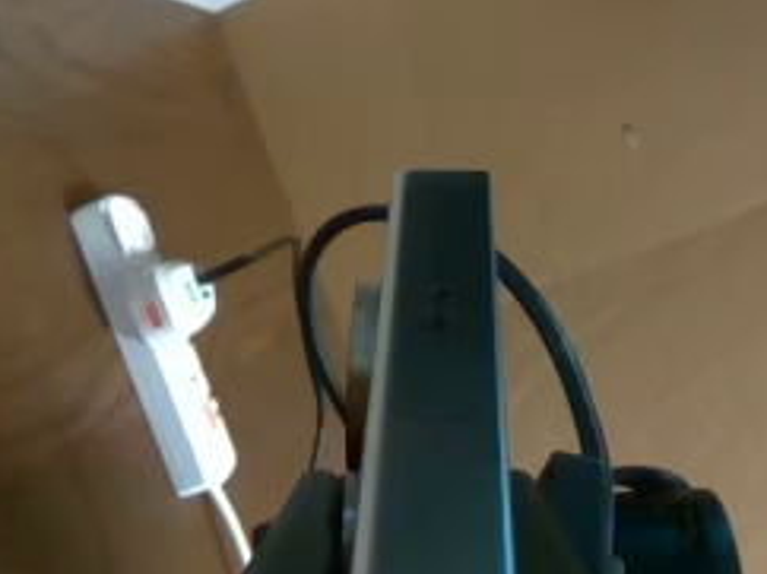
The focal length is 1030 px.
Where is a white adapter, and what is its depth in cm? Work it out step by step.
Position in the image: (153, 293)
Opposite edges: (118, 198), (227, 473)
Apparent span = sqrt((227 - 118)**2 + (473 - 198)**2) = 296 px
Real span ~ 20.2 cm
Depth = focal length * real span / apparent span = 1030 * 20.2 / 296 = 70.3 cm
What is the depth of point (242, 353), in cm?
86.5
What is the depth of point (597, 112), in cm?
101.8
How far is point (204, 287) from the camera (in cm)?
70.6
